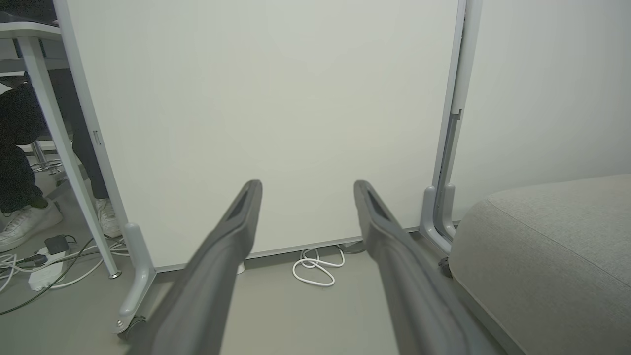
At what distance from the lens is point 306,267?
0.849 metres

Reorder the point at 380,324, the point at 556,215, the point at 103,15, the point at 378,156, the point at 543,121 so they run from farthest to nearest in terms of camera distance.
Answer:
the point at 543,121, the point at 378,156, the point at 380,324, the point at 103,15, the point at 556,215

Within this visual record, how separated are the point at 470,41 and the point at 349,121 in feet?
1.424

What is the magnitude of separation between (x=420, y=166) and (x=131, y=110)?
0.865m

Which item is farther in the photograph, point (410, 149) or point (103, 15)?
point (410, 149)

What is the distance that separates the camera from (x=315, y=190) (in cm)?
77.5

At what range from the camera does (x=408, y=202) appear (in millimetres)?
872

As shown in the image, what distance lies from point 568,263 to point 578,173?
38.79 inches

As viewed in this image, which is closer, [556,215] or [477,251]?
[556,215]

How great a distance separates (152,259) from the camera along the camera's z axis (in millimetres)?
741

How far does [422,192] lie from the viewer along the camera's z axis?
2.857 feet

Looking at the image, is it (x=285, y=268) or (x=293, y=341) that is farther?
(x=285, y=268)

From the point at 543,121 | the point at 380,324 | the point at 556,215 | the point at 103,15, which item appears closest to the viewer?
the point at 556,215

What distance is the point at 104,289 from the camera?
2.519ft

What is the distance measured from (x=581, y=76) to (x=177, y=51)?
133.3 cm

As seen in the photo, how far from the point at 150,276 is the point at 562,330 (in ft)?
3.232

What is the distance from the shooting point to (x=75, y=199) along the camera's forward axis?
4.822ft

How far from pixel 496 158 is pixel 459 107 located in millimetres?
280

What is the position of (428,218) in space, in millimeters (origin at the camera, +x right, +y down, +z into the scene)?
(425, 183, 908)

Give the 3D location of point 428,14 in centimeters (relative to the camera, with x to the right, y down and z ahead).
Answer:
(31.3, -42.9, 65.5)

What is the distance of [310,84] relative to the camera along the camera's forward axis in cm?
65.8

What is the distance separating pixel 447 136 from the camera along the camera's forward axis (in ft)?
2.668

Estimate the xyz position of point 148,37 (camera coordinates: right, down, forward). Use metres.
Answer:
(-0.387, -0.308, 0.544)
